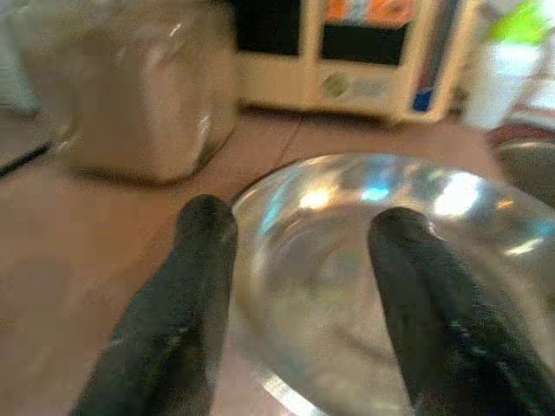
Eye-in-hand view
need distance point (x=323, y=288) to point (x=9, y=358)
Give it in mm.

144mm

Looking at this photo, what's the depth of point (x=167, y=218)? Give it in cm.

22.6cm

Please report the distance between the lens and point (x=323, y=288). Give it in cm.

18.1cm

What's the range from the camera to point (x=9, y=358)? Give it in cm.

15.0cm

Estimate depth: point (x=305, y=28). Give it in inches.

11.1in

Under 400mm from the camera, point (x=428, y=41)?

yes

